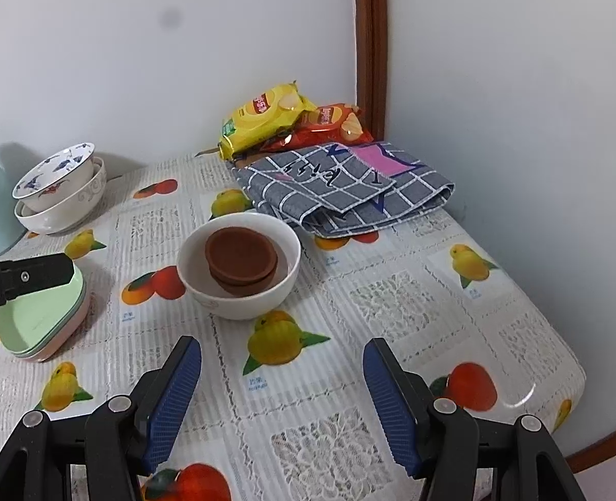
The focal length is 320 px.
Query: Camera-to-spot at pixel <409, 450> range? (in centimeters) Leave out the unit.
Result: 6.7
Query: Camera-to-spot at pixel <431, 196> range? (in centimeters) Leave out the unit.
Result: 40.6
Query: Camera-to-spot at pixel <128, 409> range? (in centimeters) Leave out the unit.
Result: 6.7
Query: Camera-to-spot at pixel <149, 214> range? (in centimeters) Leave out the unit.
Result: 44.6
